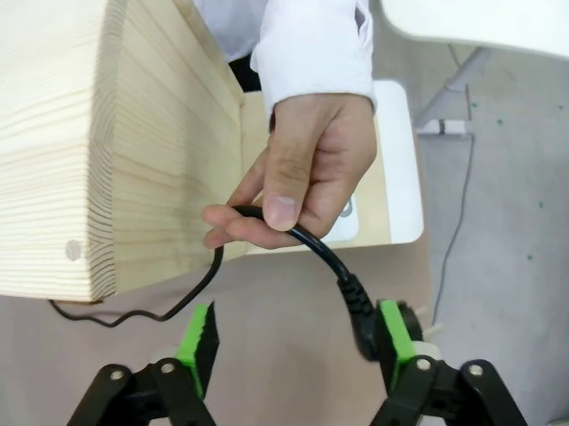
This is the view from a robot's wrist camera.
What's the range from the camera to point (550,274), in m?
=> About 1.245 meters from the camera.
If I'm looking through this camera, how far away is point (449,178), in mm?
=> About 1325 millimeters.
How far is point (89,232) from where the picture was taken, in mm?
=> About 116 millimeters.
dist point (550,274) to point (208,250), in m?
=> 1.634 meters
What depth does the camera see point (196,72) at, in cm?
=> Depth: 25.2 centimeters.
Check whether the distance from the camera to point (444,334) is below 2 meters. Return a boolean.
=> True
